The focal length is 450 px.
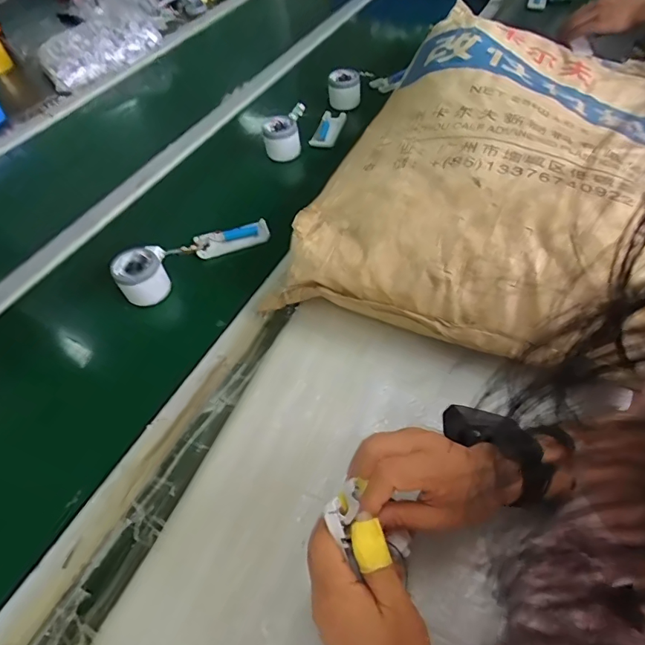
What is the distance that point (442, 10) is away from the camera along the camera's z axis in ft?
3.917

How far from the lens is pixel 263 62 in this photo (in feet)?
4.914

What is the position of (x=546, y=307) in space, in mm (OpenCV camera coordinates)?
(219, -15, 430)

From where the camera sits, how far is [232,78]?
4.952 ft

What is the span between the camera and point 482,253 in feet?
1.445

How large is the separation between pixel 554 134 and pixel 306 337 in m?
0.371

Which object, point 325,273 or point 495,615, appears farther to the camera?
point 325,273

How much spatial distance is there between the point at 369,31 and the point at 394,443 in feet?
4.620

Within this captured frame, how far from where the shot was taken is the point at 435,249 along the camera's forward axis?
0.458 m

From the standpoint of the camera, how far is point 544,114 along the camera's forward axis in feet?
1.807

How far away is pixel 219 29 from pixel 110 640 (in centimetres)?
156.1

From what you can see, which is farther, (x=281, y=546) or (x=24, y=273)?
(x=24, y=273)

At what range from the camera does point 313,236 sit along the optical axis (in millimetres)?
520

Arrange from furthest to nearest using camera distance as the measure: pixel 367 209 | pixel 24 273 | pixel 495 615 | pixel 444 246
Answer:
1. pixel 24 273
2. pixel 367 209
3. pixel 444 246
4. pixel 495 615

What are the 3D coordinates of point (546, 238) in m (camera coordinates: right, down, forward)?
(0.217, -0.082, 0.428)

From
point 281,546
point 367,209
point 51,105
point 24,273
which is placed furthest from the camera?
point 51,105

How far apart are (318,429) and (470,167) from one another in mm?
322

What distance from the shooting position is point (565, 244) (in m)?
0.424

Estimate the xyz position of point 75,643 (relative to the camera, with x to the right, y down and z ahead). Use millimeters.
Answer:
(-201, 263, 374)

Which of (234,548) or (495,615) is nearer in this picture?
(495,615)

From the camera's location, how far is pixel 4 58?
1.099 m

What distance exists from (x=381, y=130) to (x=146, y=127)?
3.620 feet

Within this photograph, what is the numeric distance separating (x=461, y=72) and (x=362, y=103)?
0.956 feet
